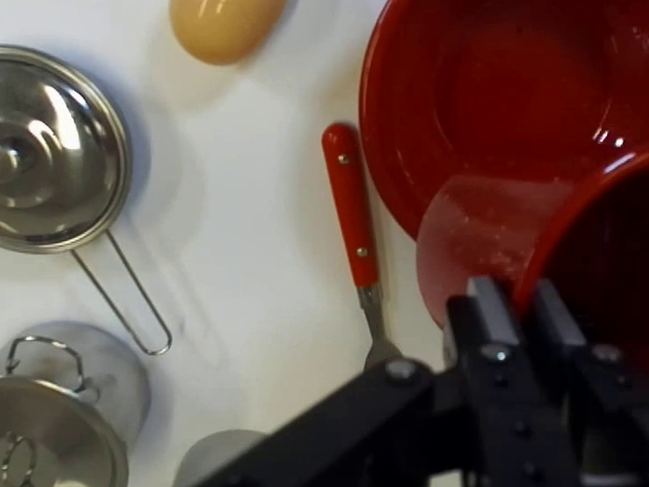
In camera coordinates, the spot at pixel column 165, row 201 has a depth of 35.7 centimetres.
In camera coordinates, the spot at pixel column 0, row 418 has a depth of 34.0 centimetres.
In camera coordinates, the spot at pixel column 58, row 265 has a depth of 37.4 centimetres.
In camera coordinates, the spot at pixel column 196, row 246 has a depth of 36.6 centimetres.
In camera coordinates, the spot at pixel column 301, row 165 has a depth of 34.6 centimetres.
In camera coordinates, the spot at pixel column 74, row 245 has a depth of 34.0 centimetres.
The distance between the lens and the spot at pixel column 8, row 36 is 33.1 centimetres.
